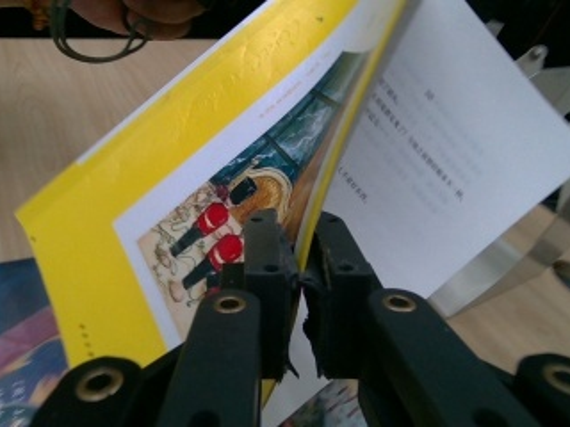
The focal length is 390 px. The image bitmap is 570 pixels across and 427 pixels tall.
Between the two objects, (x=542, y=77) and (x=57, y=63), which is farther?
(x=57, y=63)

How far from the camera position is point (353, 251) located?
8.5 cm

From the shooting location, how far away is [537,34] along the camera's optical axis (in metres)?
1.790

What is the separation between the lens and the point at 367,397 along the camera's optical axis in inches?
2.90

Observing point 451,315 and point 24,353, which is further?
point 451,315

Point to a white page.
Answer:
(453, 159)

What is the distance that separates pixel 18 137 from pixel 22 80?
4.21 inches

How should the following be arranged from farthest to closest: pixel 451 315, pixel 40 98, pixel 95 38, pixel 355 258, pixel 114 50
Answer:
pixel 95 38, pixel 114 50, pixel 40 98, pixel 451 315, pixel 355 258

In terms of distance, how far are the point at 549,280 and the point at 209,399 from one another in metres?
0.401

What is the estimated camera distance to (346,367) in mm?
80

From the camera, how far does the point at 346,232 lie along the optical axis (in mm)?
96

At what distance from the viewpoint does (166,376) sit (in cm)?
6.2

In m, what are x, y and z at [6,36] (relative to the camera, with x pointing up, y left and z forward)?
(0.227, 0.357, 0.469)

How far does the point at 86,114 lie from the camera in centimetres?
37.2

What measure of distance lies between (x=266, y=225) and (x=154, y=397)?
4.9 centimetres

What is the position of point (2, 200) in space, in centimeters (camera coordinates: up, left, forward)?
(1.0, 20.6, 26.8)

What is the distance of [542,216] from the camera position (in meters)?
0.443

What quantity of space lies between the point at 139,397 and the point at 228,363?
13mm
